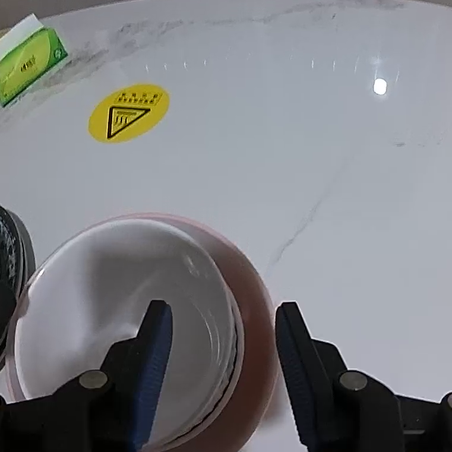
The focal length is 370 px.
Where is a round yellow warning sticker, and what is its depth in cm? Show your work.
Location: (130, 112)
Edges: (90, 132), (167, 93)
Apparent span = sqrt((167 - 90)^2 + (132 - 93)^2) = 86 px
True span ≈ 9.7 cm
Distance from the camera = focal length * true span / apparent span = 370 * 9.7 / 86 = 41.7 cm
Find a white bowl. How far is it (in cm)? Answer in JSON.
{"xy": [87, 300], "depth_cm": 18.4}
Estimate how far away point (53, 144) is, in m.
0.387
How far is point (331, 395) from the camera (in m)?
0.074
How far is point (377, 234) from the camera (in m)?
0.261
